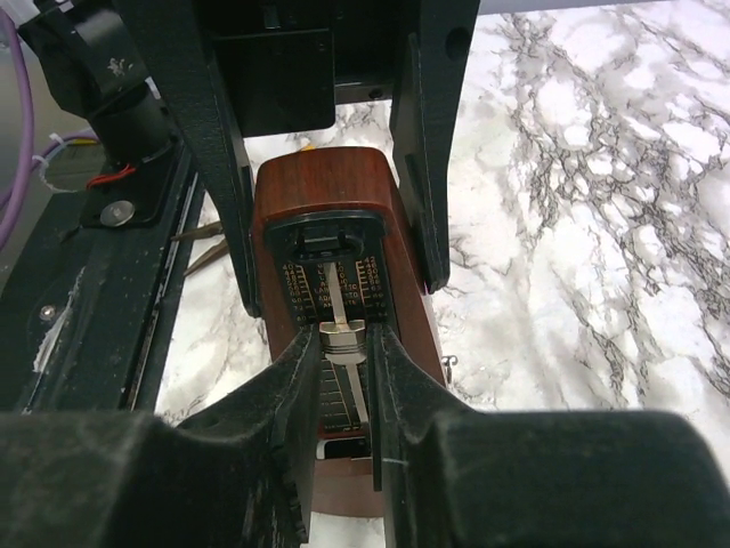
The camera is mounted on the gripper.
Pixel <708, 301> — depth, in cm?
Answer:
That's 31 cm.
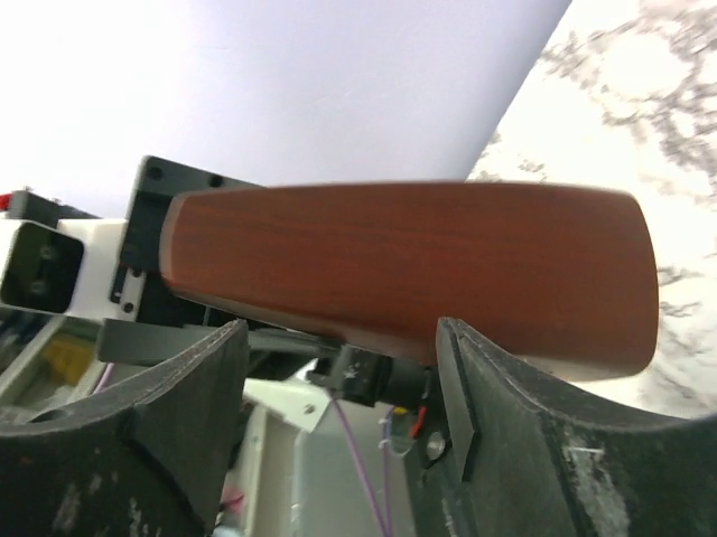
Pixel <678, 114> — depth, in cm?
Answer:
That's 35 cm.
